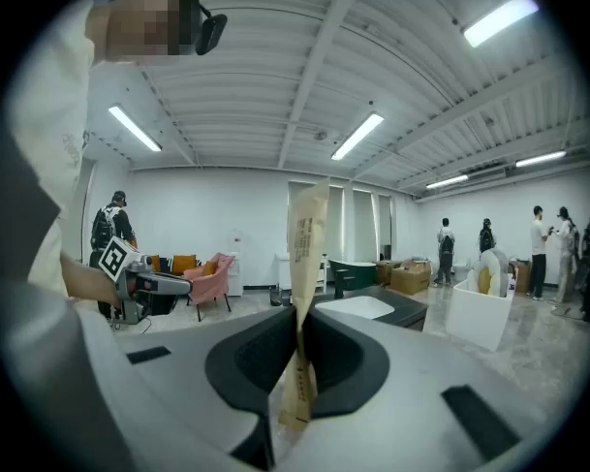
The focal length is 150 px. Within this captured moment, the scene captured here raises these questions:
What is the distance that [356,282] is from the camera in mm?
3049

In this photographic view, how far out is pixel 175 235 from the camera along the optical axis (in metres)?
2.73

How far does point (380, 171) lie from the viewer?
3.29 meters

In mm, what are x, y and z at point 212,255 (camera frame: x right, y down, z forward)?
(-1800, 428, 2935)

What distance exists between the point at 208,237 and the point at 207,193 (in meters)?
1.00

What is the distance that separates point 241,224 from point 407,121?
3.63 metres

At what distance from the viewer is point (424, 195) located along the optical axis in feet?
12.82

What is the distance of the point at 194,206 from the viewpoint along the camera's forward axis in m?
2.85

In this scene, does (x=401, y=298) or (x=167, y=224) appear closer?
(x=401, y=298)

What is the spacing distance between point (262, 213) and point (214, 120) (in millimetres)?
2034

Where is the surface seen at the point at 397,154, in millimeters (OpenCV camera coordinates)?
(1884, -1498, 2098)

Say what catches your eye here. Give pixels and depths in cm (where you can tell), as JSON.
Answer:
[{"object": "white bin", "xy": [479, 313]}, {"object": "pink chair", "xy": [209, 278], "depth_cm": 186.4}]

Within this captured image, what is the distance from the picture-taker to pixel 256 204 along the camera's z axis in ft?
10.50

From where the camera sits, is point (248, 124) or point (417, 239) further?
point (417, 239)

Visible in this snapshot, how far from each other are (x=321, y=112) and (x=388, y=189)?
3.72m

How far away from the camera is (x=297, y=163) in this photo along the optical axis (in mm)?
3163

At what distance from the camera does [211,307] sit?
2.12 meters

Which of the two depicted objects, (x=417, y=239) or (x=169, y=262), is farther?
(x=417, y=239)
